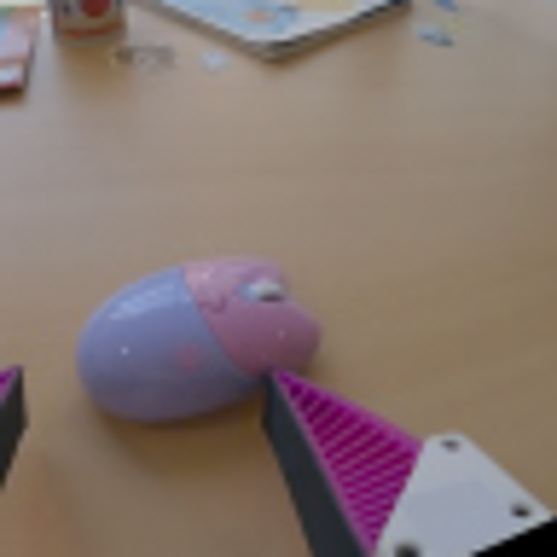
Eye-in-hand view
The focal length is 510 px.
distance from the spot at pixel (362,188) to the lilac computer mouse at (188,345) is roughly 6.8 inches
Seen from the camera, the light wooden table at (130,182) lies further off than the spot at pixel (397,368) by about 2.1 inches.
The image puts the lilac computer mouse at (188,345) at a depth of 7.3 inches.
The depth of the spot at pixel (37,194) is 10.7 inches.
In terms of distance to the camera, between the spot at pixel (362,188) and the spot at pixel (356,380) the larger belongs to the spot at pixel (362,188).
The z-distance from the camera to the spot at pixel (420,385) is 9.1 inches.
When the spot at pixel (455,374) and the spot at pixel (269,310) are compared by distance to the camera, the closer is the spot at pixel (269,310).
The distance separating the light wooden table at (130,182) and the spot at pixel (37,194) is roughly 2.2 inches.
